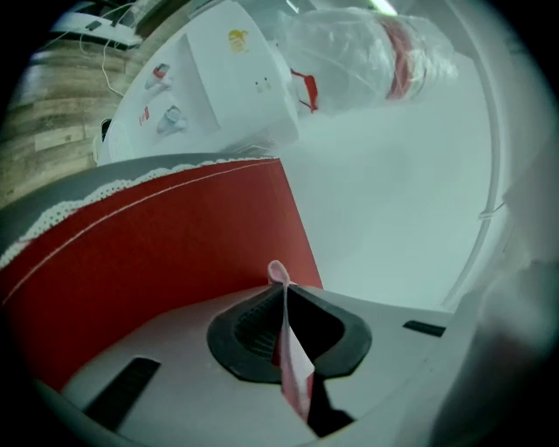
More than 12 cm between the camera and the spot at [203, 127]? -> yes
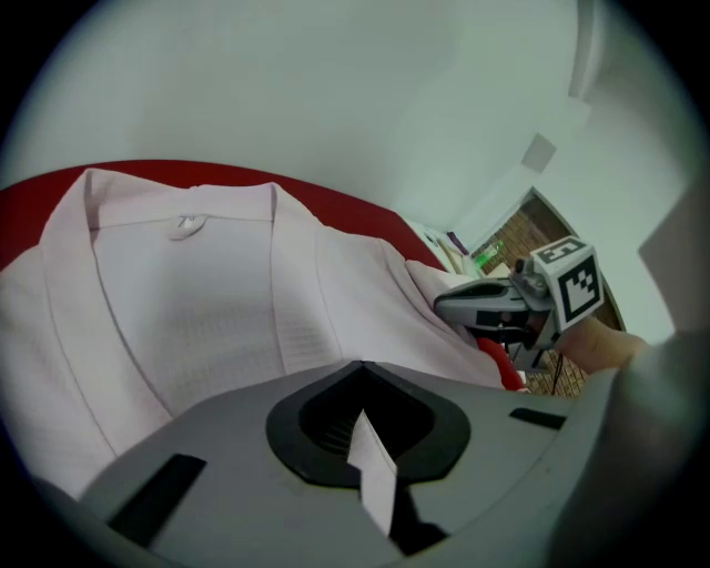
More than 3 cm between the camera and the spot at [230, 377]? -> yes
